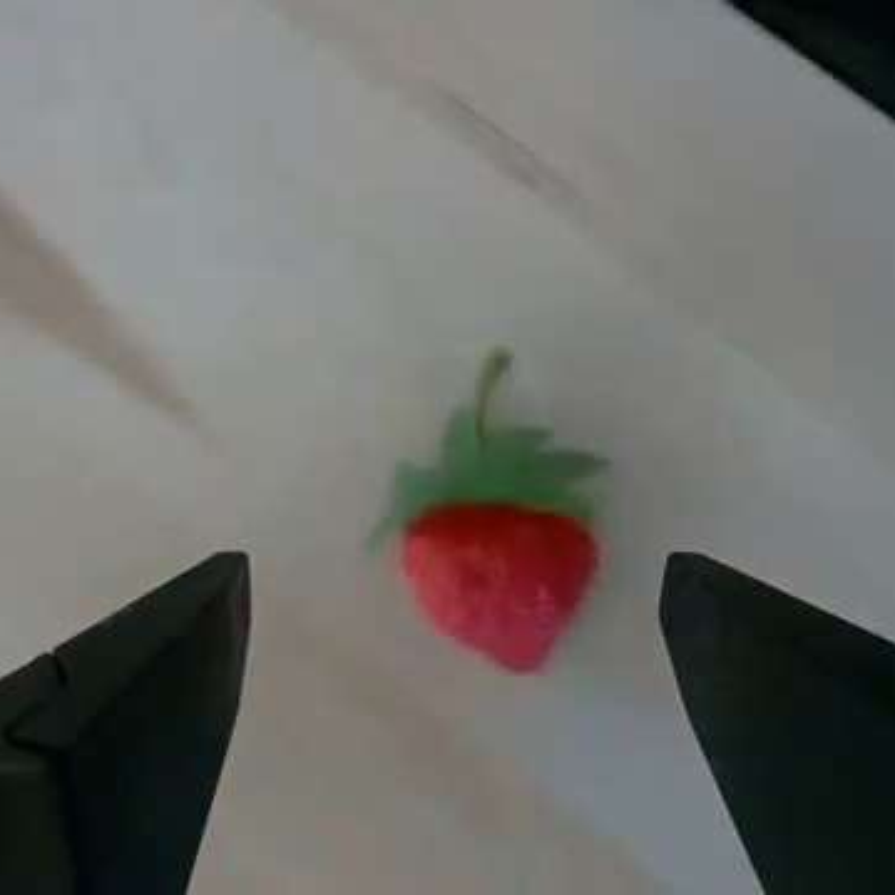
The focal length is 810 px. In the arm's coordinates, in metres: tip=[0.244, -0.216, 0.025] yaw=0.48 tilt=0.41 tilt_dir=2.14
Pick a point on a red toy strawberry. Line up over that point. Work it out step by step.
Red toy strawberry: at (491, 510)
Where the gripper would land: (471, 584)
Offset right in the image ≈ 0.003 m
Offset up in the image ≈ 0.012 m
Image right, in the arm's axes = (cos(yaw), sin(yaw)) = (cos(0.48), sin(0.48)) = (0.887, 0.462)
Image up, in the arm's axes = (-sin(yaw), cos(yaw)) = (-0.462, 0.887)
Move = offset right × image right + offset up × image up = 0.003 × (0.887, 0.462) + 0.012 × (-0.462, 0.887) = (-0.003, 0.012) m
Goal = tip + move = (0.244, -0.216) + (-0.003, 0.012) = (0.241, -0.204) m
Length of the move = √((-0.003)² + 0.012²) = 0.012 m
Lined up to begin with (within 0.02 m)? 0.012 < 0.02, so yes
